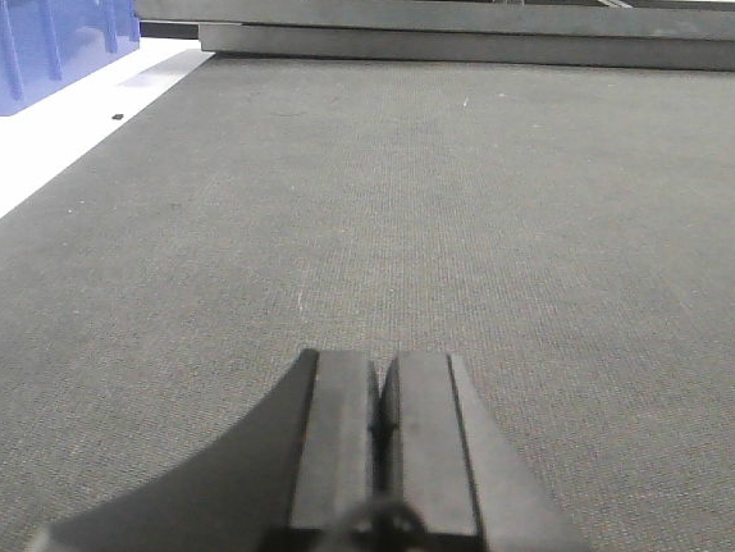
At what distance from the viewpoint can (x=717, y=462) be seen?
0.271 metres

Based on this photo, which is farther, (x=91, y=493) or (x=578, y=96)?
(x=578, y=96)

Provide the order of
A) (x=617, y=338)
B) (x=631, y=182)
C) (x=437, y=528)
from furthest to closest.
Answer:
1. (x=631, y=182)
2. (x=617, y=338)
3. (x=437, y=528)

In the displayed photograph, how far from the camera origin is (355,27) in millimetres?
959

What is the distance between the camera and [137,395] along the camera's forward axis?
301 mm

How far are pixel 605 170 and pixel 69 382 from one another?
465mm

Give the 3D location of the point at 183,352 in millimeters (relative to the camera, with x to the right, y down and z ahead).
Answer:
(-95, 40, 329)

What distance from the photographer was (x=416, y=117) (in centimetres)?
70.0

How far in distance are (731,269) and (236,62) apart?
2.525ft

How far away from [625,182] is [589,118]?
184 mm

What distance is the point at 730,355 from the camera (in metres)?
0.336

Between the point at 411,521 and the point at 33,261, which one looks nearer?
the point at 411,521

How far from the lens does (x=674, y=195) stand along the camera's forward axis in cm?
52.2

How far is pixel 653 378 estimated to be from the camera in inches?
12.54

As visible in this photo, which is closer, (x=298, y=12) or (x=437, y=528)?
(x=437, y=528)

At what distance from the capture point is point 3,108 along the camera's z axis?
718mm

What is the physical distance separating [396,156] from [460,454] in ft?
1.709

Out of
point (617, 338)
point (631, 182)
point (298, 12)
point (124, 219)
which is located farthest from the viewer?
point (298, 12)

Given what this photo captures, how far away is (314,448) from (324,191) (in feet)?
1.456

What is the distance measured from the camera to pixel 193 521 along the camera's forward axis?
66mm

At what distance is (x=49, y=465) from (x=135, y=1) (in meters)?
0.890

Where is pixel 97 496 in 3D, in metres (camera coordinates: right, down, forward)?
(-0.105, 0.086, 0.252)

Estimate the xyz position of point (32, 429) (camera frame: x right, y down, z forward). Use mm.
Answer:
(-146, 67, 281)
